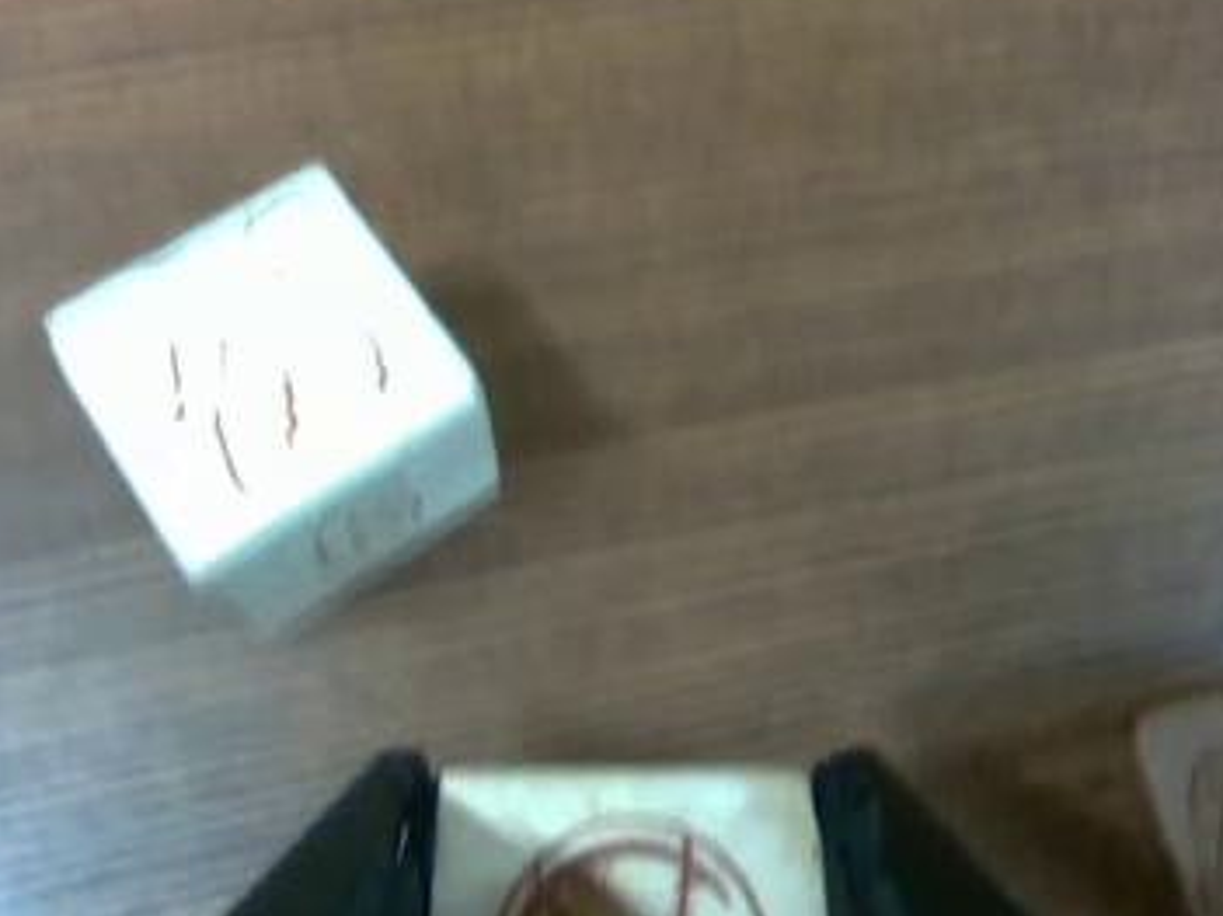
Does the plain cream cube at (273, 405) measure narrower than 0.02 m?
No.

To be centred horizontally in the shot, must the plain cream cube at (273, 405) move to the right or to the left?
Right.

